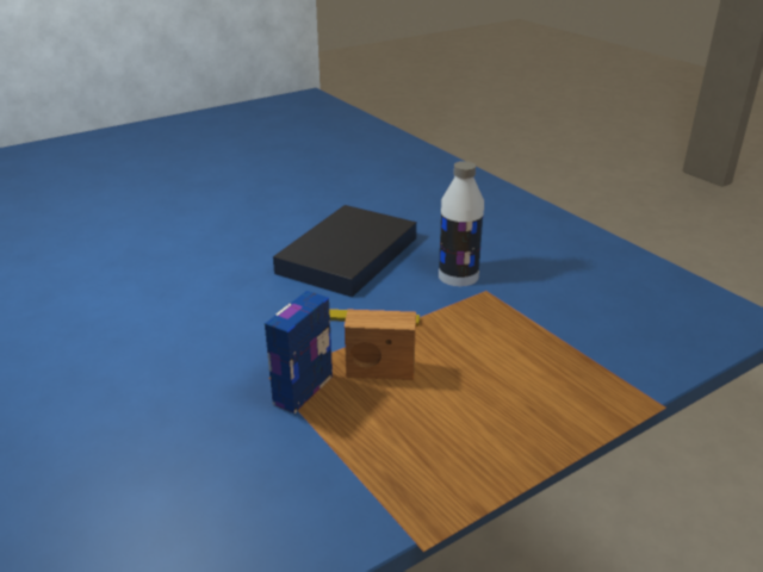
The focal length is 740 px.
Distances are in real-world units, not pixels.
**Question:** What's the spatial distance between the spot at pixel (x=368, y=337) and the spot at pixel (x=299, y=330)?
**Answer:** 3.8 inches

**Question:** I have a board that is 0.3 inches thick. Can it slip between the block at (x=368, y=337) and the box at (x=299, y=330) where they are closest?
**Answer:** yes

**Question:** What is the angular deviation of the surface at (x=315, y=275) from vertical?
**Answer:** 1 degree

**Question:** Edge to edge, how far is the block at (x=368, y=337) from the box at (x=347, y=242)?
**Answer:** 5.7 inches

